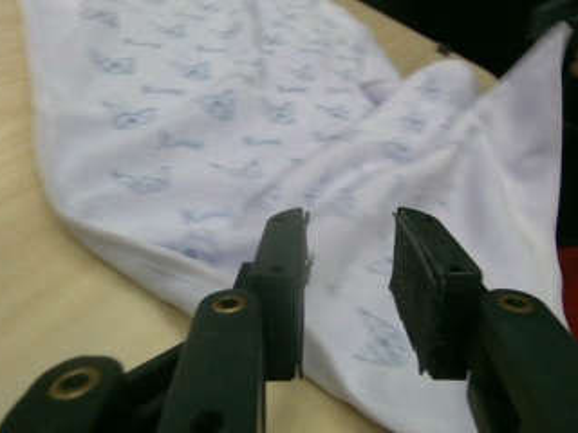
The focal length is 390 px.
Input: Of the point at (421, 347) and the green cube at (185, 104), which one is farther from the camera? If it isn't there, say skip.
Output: skip
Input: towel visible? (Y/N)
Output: Y.
